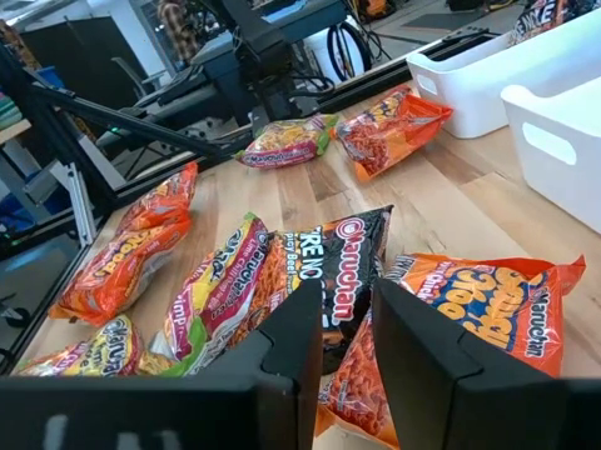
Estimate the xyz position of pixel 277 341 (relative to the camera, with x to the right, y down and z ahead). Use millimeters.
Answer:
(-4, 20, 70)

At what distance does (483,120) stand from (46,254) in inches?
34.01

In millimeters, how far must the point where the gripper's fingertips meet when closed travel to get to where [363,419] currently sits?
112

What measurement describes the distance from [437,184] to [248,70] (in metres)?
0.435

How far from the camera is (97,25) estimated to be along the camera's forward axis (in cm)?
354.9

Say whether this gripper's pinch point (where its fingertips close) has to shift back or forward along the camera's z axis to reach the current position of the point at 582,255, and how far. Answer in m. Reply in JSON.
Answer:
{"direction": "forward", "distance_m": 0.128}

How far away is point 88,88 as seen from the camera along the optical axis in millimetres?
3507

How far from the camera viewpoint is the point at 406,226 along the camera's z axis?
1.121 ft

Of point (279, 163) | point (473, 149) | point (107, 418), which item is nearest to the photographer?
point (107, 418)

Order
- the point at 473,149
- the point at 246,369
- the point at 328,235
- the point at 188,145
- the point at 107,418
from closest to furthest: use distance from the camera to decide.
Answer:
the point at 107,418 → the point at 246,369 → the point at 328,235 → the point at 473,149 → the point at 188,145

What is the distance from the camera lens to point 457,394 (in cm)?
6.1

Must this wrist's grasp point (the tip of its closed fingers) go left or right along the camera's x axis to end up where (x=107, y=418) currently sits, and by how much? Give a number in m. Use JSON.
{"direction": "left", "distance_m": 0.030}

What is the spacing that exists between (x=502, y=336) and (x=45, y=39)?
4.033m

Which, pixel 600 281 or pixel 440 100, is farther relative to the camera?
pixel 440 100

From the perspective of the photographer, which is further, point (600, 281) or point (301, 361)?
point (600, 281)

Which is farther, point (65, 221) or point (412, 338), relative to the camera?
point (65, 221)

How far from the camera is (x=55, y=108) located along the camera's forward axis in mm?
679

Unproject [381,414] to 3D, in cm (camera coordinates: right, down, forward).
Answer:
(3.8, 8.9, 18.8)

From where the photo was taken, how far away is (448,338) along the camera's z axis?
2.80 inches

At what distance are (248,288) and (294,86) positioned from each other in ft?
1.680

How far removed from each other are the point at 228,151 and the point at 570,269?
604 millimetres

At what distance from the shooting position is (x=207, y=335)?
274 millimetres

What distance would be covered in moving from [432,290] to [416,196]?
0.154 metres

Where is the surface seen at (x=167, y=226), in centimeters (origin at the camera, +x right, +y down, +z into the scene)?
(-16.7, 0.2, 51.0)

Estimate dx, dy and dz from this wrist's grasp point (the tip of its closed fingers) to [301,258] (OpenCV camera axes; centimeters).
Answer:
(-1.3, 0.7, 20.8)

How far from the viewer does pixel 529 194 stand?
0.315 m

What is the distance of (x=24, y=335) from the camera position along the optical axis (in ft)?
1.736
